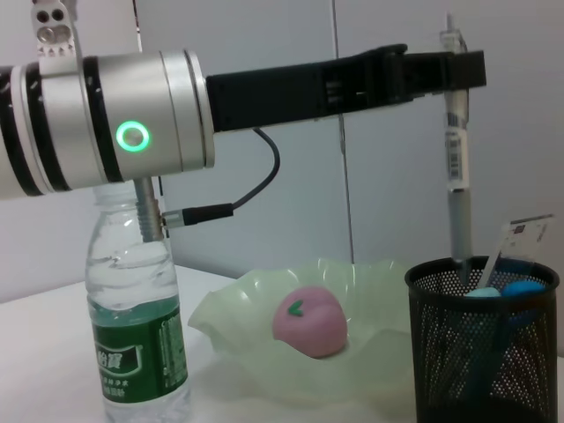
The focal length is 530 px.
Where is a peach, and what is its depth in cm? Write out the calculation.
Position in the image: (305, 321)
Edge pixels: (281, 304), (347, 338)
Span in the image = sqrt((347 - 281)**2 + (338 - 304)**2) = 74 px
True span ~ 6.5 cm
Distance = focal length * true span / span in the image = 530 * 6.5 / 74 = 46.6 cm
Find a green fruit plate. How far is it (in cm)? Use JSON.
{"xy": [229, 317], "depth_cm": 46.9}
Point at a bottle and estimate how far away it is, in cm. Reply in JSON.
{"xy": [137, 326], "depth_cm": 35.1}
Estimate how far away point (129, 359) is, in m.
0.353
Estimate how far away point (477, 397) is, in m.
0.294
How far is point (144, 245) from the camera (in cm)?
35.3
